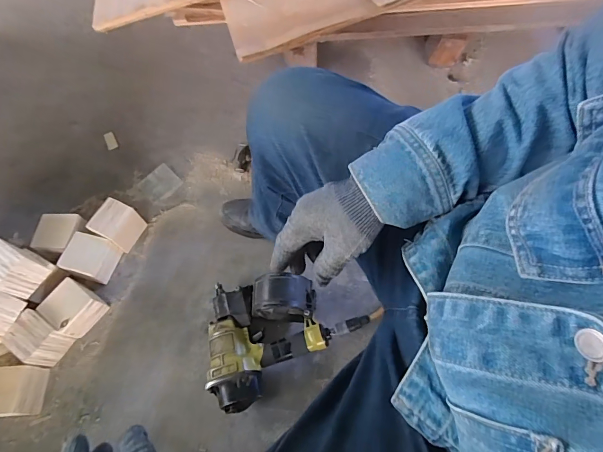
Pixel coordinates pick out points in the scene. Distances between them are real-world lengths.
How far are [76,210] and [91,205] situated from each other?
0.133ft

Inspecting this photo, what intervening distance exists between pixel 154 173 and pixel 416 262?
2.983 ft

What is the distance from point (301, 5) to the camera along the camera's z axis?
815mm

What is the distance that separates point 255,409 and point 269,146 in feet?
1.935

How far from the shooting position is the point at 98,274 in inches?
35.48

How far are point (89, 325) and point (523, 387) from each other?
956 mm

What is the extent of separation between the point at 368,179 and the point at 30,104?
1316 mm

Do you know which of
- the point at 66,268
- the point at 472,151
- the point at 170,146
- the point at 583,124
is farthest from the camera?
the point at 170,146

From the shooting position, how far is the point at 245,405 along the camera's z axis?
731 millimetres

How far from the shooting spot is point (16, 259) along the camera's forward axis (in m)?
0.788

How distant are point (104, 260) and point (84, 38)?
3.067 feet

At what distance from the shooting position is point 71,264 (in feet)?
2.916

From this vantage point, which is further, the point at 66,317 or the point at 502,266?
the point at 66,317

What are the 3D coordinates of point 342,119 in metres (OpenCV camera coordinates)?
(0.051, -0.131, 0.455)

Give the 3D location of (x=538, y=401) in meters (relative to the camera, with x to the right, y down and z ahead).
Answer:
(0.119, 0.088, 0.185)

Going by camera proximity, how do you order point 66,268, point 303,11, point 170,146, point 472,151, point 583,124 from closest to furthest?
point 583,124, point 472,151, point 303,11, point 66,268, point 170,146

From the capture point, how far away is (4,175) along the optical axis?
1140 millimetres

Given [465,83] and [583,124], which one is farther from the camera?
[465,83]

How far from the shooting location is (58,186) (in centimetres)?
110.3

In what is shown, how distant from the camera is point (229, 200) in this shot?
1.009 metres

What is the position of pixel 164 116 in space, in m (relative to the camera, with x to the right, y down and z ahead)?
(-0.415, -0.332, 1.114)

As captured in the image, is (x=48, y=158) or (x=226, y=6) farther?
(x=48, y=158)

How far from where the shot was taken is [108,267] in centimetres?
91.7
